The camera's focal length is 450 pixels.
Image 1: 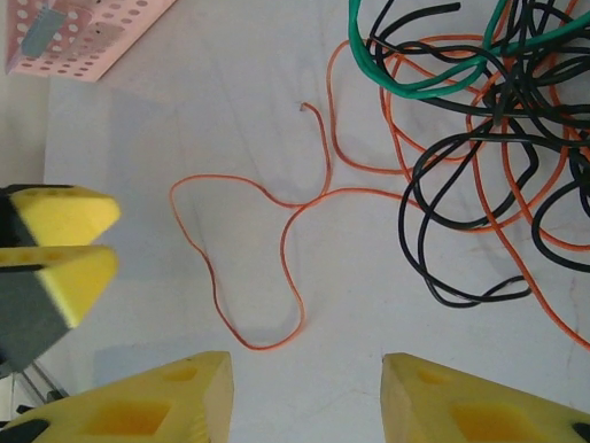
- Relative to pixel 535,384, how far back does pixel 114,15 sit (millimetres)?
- Roughly 204 millimeters.
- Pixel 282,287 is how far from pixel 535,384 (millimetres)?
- Roughly 135 millimeters.
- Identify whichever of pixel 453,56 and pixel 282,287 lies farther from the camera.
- Pixel 282,287.
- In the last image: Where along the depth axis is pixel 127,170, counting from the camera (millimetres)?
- Roughly 418 millimeters.
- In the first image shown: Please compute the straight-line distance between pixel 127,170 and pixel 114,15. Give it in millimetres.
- Roughly 133 millimeters.
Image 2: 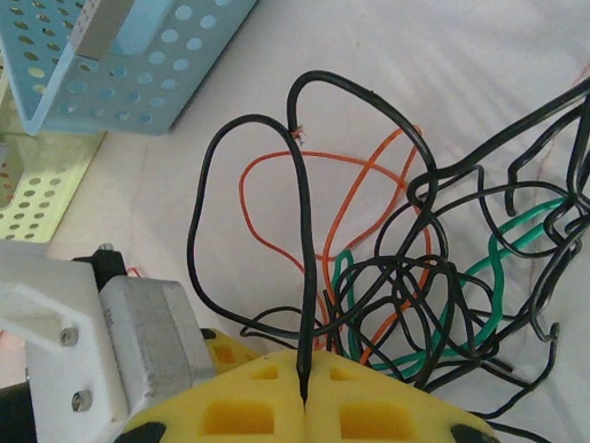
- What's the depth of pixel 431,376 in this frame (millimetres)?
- Roughly 176 millimeters.
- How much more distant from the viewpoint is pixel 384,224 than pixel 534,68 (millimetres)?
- Roughly 39 millimeters.
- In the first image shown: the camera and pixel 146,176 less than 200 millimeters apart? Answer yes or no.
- No.
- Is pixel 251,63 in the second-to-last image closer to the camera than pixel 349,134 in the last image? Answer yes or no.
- No.
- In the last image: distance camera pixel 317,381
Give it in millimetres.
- Roughly 77 millimeters.
